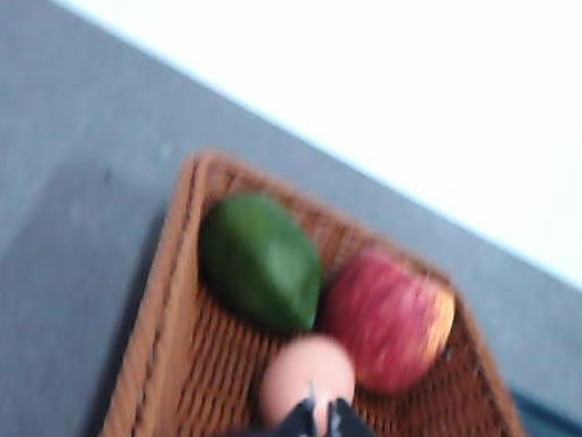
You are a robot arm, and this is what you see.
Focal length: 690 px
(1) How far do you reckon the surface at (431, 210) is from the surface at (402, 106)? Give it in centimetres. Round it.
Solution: It comes to 13 centimetres.
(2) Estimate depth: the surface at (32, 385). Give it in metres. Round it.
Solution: Depth: 0.29 metres.
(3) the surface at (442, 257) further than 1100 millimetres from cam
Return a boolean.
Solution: False
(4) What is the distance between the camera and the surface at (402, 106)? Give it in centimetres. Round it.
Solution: Roughly 73 centimetres.
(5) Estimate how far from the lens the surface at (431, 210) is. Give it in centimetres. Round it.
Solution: Its depth is about 79 centimetres.
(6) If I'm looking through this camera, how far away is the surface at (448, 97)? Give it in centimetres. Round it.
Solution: I'd say 73 centimetres.
